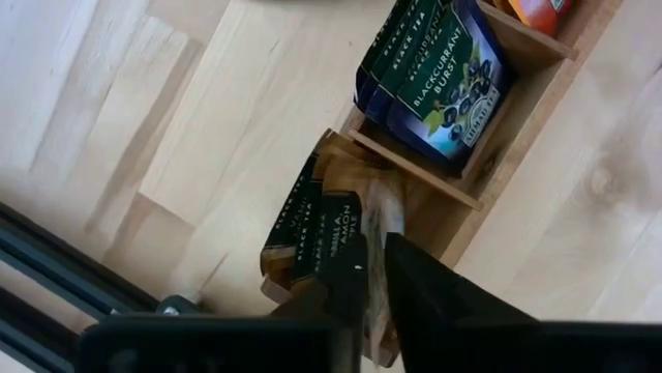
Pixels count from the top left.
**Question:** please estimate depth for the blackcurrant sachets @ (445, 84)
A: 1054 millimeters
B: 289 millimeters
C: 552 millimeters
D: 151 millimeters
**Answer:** D

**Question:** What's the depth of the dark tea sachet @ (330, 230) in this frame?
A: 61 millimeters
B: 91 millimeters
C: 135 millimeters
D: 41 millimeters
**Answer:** C

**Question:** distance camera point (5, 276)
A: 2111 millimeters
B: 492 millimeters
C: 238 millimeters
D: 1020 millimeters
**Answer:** C

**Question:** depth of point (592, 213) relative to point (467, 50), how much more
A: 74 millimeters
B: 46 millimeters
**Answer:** B

